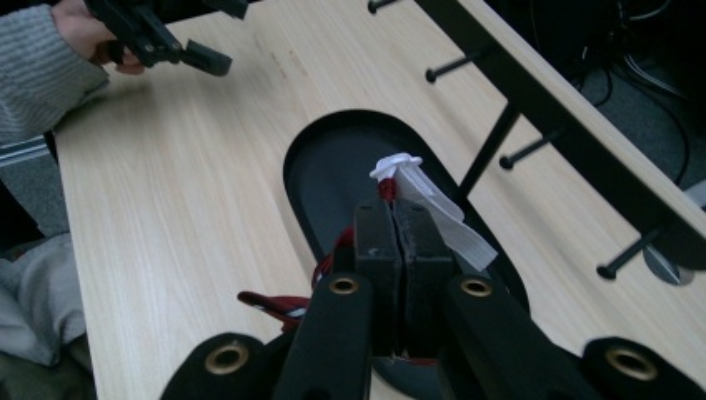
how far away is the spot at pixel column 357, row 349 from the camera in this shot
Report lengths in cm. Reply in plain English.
The distance between the lens and the spot at pixel column 357, row 349 is 5.4 cm.
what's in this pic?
A close view of a black gripper with a white and dark red strap-like item at its jaws, above a dark tray on a wooden table.
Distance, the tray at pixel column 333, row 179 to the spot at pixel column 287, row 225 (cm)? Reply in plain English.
Straight-line distance, the tray at pixel column 333, row 179 to the spot at pixel column 287, row 225: 7.1 cm.
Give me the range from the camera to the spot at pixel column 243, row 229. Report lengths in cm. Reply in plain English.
The depth of the spot at pixel column 243, row 229 is 35.8 cm.
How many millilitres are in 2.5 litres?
2.5 litres is 2500 millilitres.
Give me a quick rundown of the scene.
A black gripper is over a light wood tabletop, with a dark oval tray under it and a white and dark red strap-like item at its jaws. A rack with dark pegs stands on the right. At the upper left, a hand in a grey knit sleeve is by another black device.
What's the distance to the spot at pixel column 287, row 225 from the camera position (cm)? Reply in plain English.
The z-distance from the camera to the spot at pixel column 287, row 225 is 36.2 cm.
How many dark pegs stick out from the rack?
Four pegs are visible.
